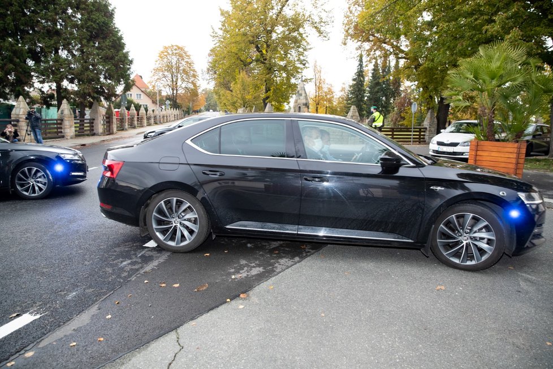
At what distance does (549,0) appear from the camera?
14289mm

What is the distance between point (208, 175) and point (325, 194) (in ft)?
4.48

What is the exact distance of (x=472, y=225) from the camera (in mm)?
4105

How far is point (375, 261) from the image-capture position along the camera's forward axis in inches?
175

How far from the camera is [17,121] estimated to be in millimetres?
20641

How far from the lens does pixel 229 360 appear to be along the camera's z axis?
255 centimetres

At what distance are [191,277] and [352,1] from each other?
30.0 m

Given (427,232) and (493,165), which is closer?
(427,232)

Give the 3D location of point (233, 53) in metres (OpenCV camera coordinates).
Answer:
(-3.80, -11.64, 33.53)

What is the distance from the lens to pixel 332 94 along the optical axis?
66.9m

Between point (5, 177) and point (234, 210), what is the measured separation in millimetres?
5614

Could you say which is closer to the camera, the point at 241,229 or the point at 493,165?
the point at 241,229

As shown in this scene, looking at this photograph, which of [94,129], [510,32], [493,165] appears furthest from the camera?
[94,129]

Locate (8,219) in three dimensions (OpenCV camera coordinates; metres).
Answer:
(-4.32, 0.57, 6.07)

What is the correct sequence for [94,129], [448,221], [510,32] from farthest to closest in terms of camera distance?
[94,129], [510,32], [448,221]

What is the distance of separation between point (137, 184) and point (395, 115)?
2263 inches

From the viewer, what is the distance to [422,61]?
2528cm

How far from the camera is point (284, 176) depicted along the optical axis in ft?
13.9

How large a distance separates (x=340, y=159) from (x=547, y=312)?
93.3 inches

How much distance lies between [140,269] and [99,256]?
0.74 m

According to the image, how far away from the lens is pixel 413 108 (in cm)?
2538

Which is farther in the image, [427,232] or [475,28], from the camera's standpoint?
[475,28]

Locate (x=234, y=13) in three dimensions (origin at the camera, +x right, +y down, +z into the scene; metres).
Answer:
(-3.52, -14.44, 31.94)
